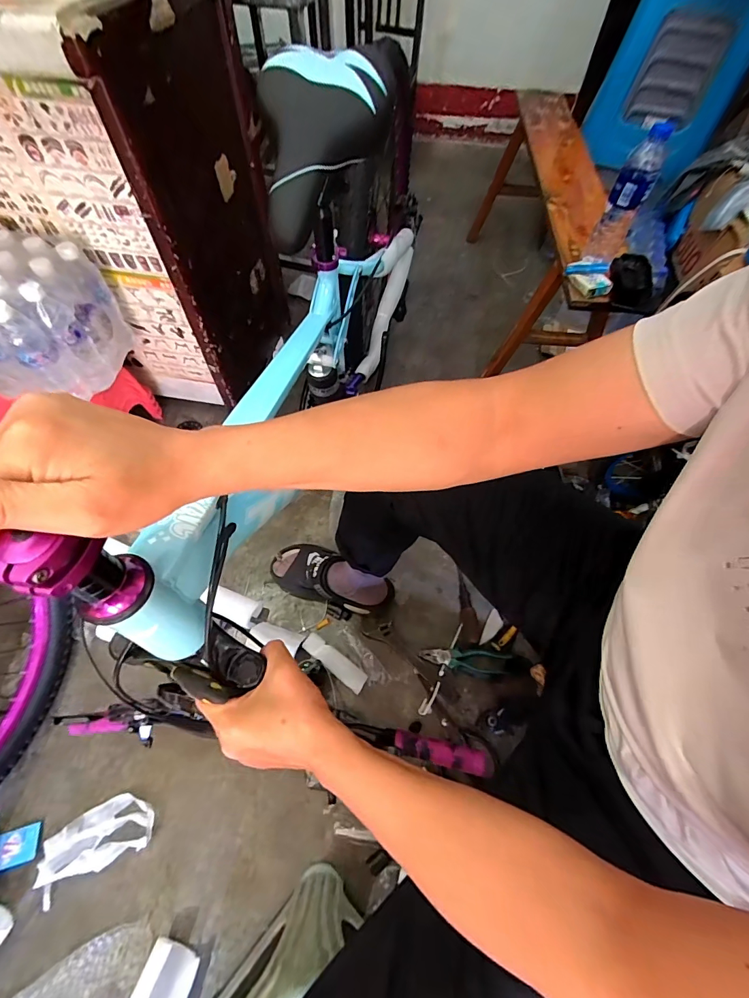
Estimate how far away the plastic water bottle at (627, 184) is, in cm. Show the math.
Edges: (665, 121), (595, 261)
True size ≈ 30.1 cm
Size in the image = √((665 - 595)² + (261 - 121)²) = 157 px
Focal length ≈ 400 px
Depth = focal length · true size / size in the image = 400 · 30.1 / 157 = 76.7 cm
